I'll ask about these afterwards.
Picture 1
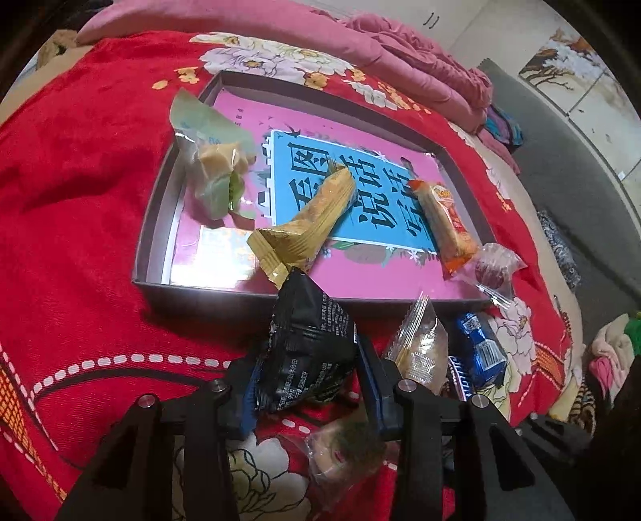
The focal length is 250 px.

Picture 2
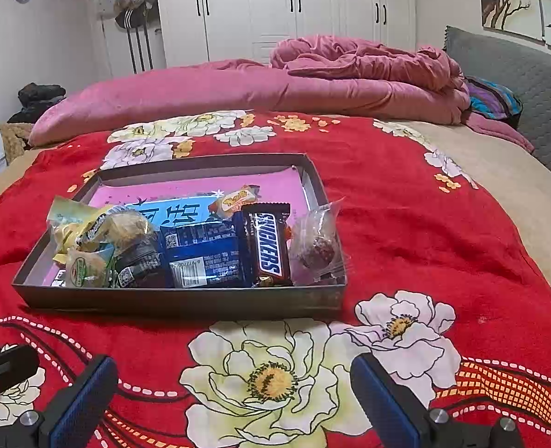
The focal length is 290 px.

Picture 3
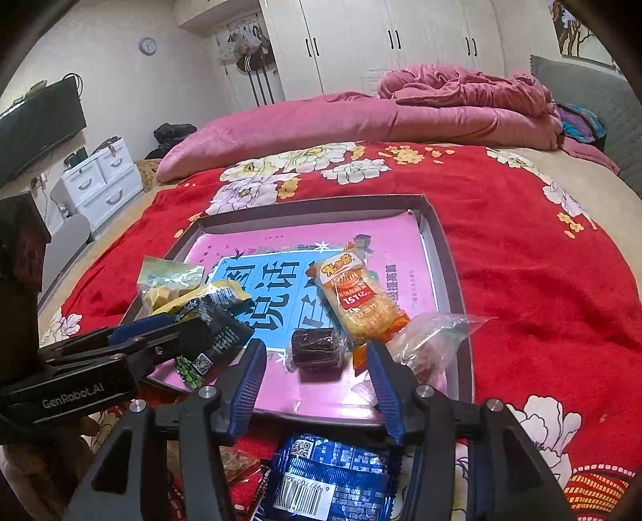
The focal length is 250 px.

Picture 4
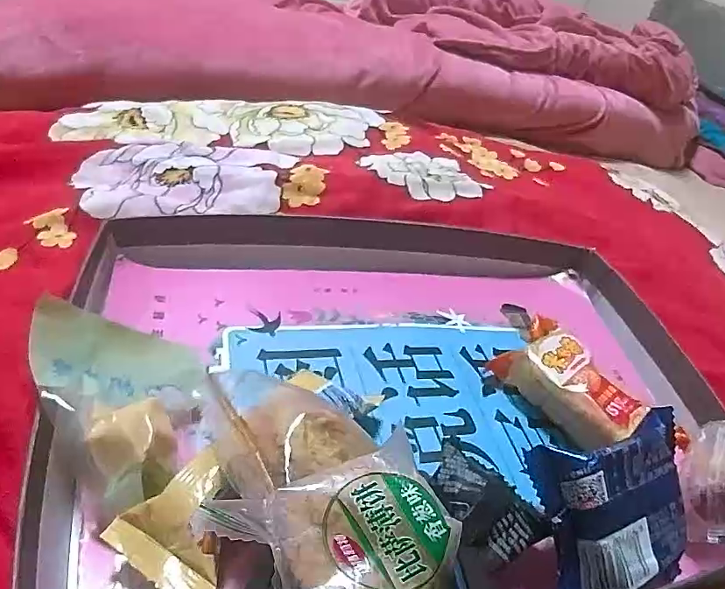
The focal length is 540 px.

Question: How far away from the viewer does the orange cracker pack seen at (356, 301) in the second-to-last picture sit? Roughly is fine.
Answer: 17 centimetres

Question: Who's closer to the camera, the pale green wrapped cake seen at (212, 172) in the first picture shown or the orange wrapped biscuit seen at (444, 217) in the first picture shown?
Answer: The pale green wrapped cake

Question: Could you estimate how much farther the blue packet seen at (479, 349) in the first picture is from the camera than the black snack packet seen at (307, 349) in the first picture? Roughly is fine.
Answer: 6 centimetres

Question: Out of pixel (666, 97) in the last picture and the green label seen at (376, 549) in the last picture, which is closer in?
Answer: The green label seen at (376, 549) in the last picture

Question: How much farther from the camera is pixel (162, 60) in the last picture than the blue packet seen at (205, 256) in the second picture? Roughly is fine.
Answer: 32 centimetres

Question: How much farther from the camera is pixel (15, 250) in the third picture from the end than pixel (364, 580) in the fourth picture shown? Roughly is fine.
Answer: 17 centimetres

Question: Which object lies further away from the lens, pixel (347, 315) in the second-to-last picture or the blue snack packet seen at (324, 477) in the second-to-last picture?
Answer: Pixel (347, 315) in the second-to-last picture

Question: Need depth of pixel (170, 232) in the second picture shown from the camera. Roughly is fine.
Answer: 20 centimetres

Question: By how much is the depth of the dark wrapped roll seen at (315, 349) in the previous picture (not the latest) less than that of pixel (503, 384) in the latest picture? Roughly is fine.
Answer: 10 centimetres

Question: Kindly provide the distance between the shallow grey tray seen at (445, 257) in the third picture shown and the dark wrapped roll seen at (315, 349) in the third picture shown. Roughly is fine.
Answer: 13 centimetres

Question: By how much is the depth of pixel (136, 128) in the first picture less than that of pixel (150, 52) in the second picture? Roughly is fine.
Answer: 248 centimetres

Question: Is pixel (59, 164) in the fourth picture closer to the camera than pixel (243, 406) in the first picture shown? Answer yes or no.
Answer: No

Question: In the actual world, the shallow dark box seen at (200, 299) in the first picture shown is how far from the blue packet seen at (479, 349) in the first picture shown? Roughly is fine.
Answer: 18 centimetres

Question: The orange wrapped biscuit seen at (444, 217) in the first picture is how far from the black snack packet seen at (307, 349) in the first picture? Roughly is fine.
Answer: 18 centimetres

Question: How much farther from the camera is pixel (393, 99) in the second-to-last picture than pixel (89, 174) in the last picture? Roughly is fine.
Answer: 16 centimetres

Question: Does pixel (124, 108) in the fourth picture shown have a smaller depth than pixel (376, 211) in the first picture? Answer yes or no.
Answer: No

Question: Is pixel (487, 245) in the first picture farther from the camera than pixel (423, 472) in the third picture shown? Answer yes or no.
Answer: Yes

